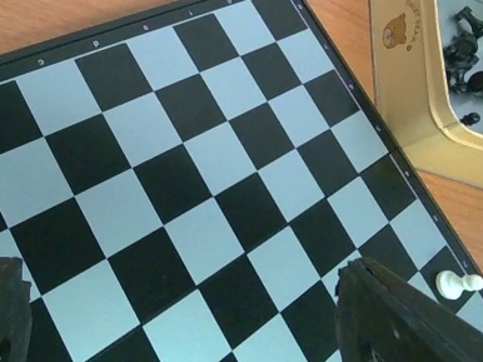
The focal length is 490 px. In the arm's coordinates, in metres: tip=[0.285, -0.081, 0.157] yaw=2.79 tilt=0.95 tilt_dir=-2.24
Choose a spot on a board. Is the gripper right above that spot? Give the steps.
Board: pixel (183, 163)
Where the gripper would land: (64, 321)
Gap right in the image ≈ 0.053 m
Gap up in the image ≈ 0.076 m
Image right, in the arm's axes = (cos(yaw), sin(yaw)) = (cos(2.79), sin(2.79)) = (-0.939, 0.344)
Image up, in the arm's axes = (-sin(yaw), cos(yaw)) = (-0.344, -0.939)
Move = gap right × image right + gap up × image up = 0.053 × (-0.939, 0.344) + 0.076 × (-0.344, -0.939) = (-0.076, -0.053) m
Target = tip + move = (0.285, -0.081) + (-0.076, -0.053) = (0.209, -0.134) m
Length of the move = √((-0.076)² + (-0.053)²) = 0.093 m
Lined up (within 0.02 m)? 0.093 ≥ 0.02, so no
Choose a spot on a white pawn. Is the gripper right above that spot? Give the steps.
White pawn: pixel (452, 284)
Where the gripper would land: (64, 321)
Gap right in the image ≈ 0.215 m
Gap up in the image ≈ 0.021 m
Image right, in the arm's axes = (cos(yaw), sin(yaw)) = (cos(2.79), sin(2.79)) = (-0.939, 0.344)
Image up, in the arm's axes = (-sin(yaw), cos(yaw)) = (-0.344, -0.939)
Move = gap right × image right + gap up × image up = 0.215 × (-0.939, 0.344) + 0.021 × (-0.344, -0.939) = (-0.209, 0.054) m
Target = tip + move = (0.285, -0.081) + (-0.209, 0.054) = (0.076, -0.027) m
Length of the move = √((-0.209)² + 0.054²) = 0.216 m
Lined up (within 0.02 m)? 0.216 ≥ 0.02, so no
